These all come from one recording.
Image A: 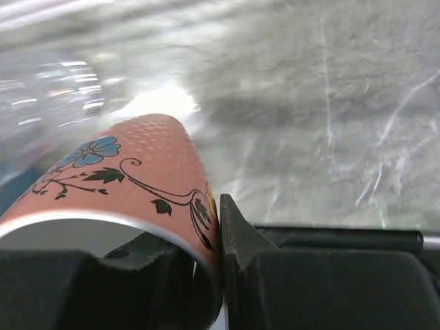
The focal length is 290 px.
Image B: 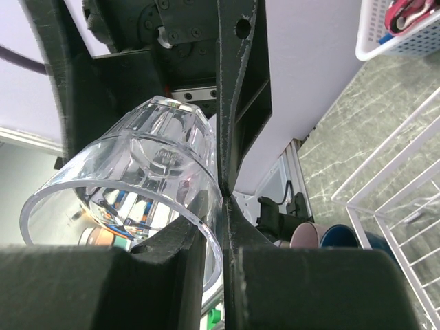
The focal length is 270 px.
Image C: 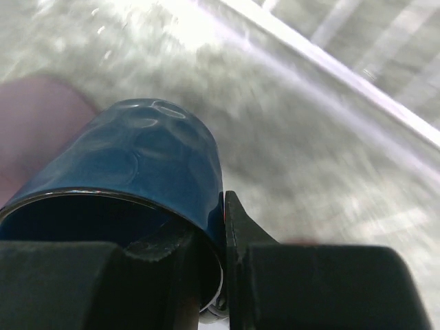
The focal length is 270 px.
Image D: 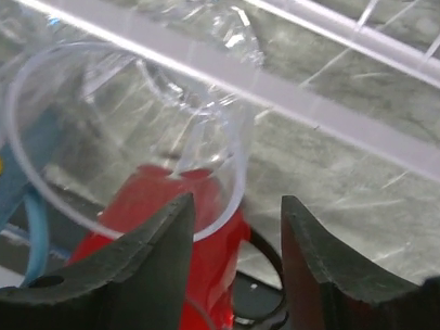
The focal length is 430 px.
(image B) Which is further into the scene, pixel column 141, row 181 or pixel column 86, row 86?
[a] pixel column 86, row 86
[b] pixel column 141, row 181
[a] pixel column 86, row 86
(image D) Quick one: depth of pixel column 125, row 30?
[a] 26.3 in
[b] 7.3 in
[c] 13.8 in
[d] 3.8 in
[d] 3.8 in
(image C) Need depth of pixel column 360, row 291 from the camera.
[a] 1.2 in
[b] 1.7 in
[a] 1.2 in
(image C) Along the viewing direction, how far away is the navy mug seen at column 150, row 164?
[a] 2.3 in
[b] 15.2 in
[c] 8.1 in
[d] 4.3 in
[d] 4.3 in
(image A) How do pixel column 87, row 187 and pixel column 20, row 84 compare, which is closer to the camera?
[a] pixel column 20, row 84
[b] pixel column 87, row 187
[b] pixel column 87, row 187
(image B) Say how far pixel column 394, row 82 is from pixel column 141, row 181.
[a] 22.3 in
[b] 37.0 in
[a] 22.3 in
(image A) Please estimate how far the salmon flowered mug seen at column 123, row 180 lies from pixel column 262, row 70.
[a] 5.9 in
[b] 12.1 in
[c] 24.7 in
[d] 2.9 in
[a] 5.9 in
